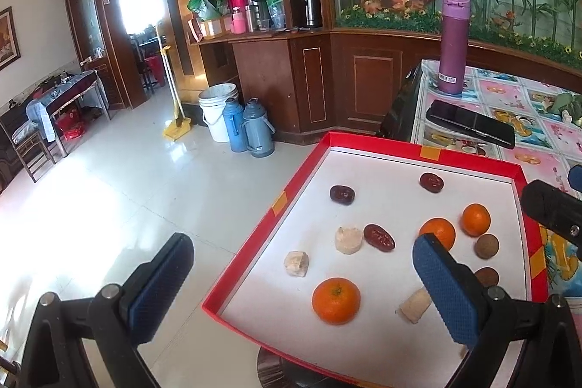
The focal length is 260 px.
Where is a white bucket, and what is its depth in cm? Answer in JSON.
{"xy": [211, 99], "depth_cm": 172.1}
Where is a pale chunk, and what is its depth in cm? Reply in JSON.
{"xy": [348, 237], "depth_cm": 21.9}
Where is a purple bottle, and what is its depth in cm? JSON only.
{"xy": [455, 4], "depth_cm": 39.9}
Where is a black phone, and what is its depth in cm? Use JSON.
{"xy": [462, 121], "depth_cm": 38.8}
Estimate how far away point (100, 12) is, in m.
2.200
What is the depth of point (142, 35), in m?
3.028
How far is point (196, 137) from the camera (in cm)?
203.3
